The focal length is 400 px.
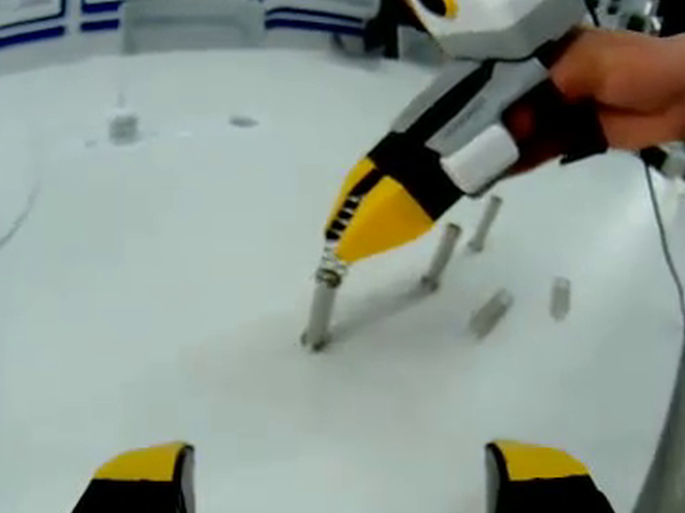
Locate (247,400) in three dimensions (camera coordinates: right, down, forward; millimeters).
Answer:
(-52, 79, 203)

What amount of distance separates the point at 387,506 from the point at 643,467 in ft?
0.679

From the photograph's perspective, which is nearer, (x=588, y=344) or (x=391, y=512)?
(x=391, y=512)

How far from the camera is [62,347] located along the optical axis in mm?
193

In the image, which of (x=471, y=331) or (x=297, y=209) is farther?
(x=297, y=209)

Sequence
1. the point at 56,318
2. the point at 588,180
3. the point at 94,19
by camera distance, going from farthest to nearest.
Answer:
the point at 94,19
the point at 588,180
the point at 56,318

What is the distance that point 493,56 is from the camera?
0.167 meters

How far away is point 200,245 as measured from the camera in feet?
0.976

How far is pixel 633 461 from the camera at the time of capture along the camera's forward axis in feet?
0.670

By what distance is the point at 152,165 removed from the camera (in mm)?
381

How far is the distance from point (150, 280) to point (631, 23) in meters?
3.569

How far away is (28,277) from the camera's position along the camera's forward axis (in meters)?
0.225

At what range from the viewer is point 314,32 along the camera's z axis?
7.523 ft

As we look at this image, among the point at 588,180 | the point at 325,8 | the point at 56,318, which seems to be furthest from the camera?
the point at 325,8

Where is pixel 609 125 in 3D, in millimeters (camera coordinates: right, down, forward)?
(147, -72, 174)

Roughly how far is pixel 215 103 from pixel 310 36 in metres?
2.099

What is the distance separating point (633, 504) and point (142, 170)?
0.518 meters

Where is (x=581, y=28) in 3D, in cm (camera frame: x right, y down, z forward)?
(12.2, -11.6, 15.1)

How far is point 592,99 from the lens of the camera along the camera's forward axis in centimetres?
16.4

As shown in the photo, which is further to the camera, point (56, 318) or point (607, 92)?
point (56, 318)

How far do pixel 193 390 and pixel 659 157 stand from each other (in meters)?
6.118

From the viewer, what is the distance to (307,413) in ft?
0.675

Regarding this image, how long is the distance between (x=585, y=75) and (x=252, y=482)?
25.3 cm
